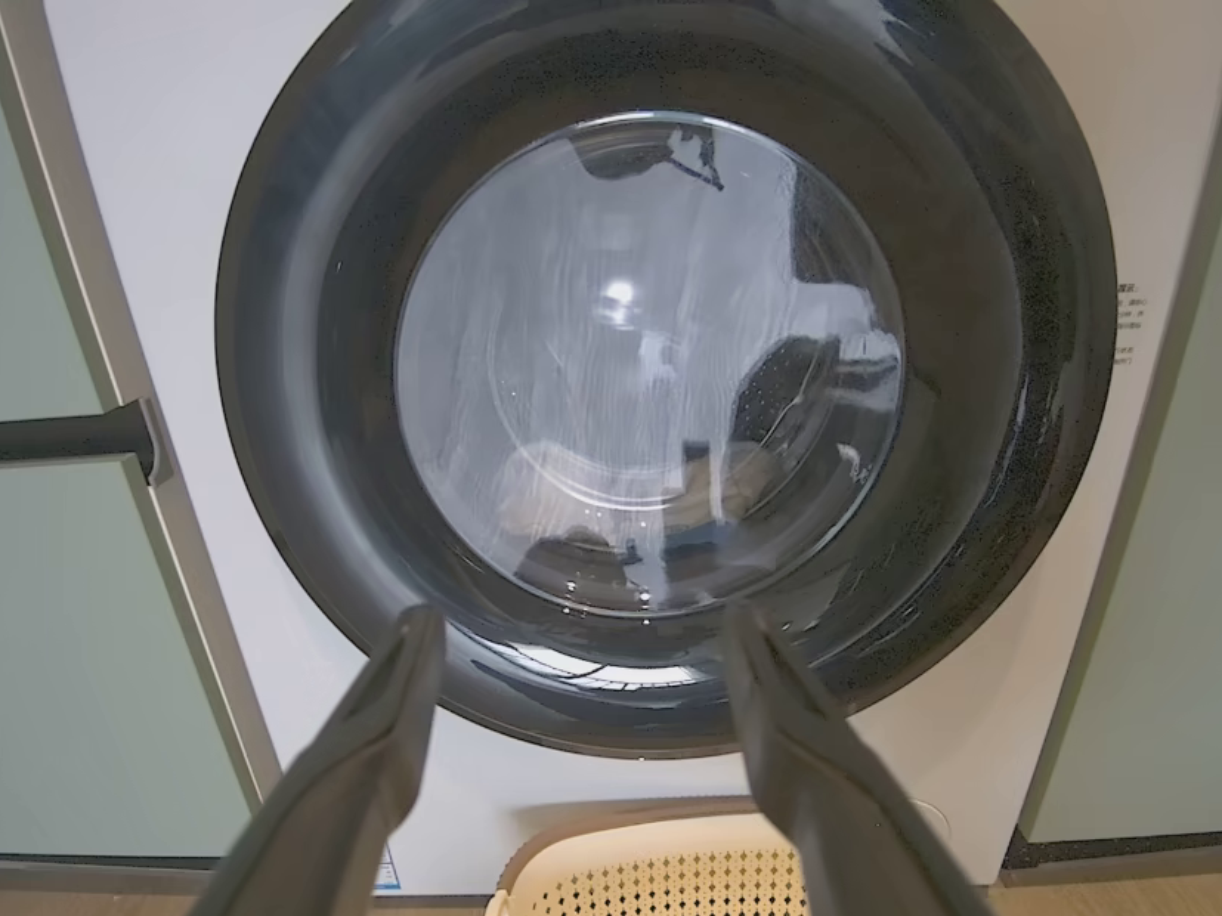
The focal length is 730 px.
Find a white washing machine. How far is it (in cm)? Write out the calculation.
Position in the image: (662, 334)
Edges: (173, 446), (1129, 446)
Size in the image = 1129 - 173 = 956 px
True size ≈ 59.6 cm
Distance = focal length · true size / size in the image = 730 · 59.6 / 956 = 45.5 cm
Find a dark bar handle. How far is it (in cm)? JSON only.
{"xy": [96, 433], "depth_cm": 46.7}
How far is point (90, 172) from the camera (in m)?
0.39
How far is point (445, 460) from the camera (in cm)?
46.3
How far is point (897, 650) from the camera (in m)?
0.45
